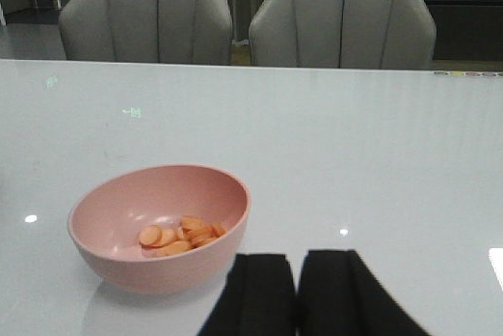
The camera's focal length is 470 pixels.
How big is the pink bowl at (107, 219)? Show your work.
True size ≈ 12.3 cm
Opposite edges: (71, 234), (246, 224)
Size in the image = √((246 − 71)² + (234 − 224)²) = 175 px
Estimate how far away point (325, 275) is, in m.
0.097
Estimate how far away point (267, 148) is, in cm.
59.2
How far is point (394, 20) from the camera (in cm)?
123.3
